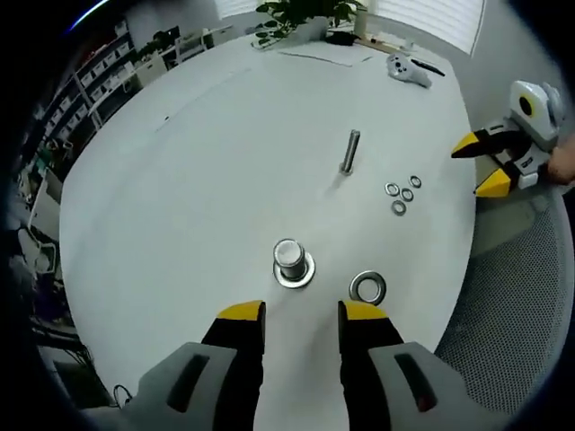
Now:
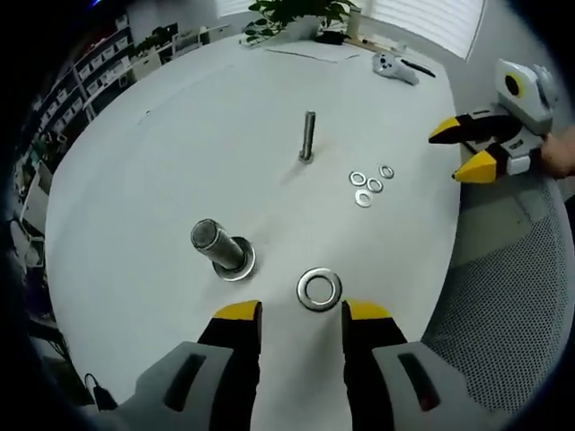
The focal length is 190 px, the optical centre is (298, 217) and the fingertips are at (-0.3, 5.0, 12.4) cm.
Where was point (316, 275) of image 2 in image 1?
[366, 277]
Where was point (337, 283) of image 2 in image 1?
[382, 283]
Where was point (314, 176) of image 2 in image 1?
[354, 187]
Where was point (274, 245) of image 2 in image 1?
[323, 252]
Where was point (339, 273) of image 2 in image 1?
[383, 275]
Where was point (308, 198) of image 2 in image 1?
[352, 209]
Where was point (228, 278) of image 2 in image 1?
[289, 285]
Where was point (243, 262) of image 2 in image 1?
[303, 271]
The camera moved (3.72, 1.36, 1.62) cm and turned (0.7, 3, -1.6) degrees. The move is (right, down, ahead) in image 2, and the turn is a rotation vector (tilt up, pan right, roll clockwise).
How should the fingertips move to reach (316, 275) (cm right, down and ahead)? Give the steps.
Same point in image 1: (366, 277)
Lens distortion: too large to triangulate
Estimated depth ≈ 15.1 cm
Right of the camera = (x - centre x) · depth / focal length = (316 - 298) · 15.1 / 190 = 1.4 cm
Down from the camera = (y - centre y) · depth / focal length = (275 - 217) · 15.1 / 190 = 4.6 cm
From the fingertips = (right, down, depth) - fingertips = (1.4, 4.6, 15.1) - (-0.3, 5.0, 12.4) = (1.7, -0.4, 2.7) cm
Is that point where the fingertips would close? no
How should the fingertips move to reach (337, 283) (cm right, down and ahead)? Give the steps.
Same point in image 1: (382, 283)
Lens distortion: too large to triangulate
Estimated depth ≈ 14.8 cm
Right of the camera ≈ 3.2 cm
Down from the camera ≈ 5.4 cm
From the fingertips = (right, down, depth) - fingertips = (3.2, 5.4, 14.8) - (-0.3, 5.0, 12.4) = (3.5, 0.4, 2.4) cm
Is that point where the fingertips would close? no
